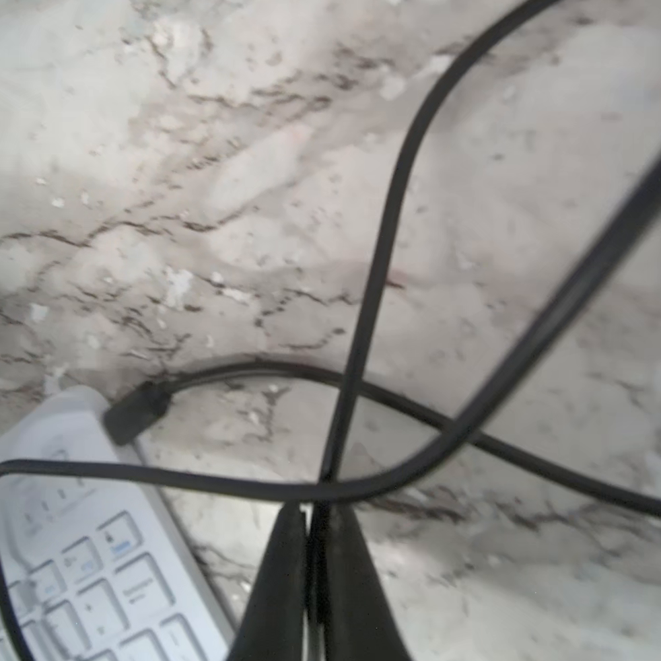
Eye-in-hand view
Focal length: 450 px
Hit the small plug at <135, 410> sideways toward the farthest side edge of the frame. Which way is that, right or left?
right
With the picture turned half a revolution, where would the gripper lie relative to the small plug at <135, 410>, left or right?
left
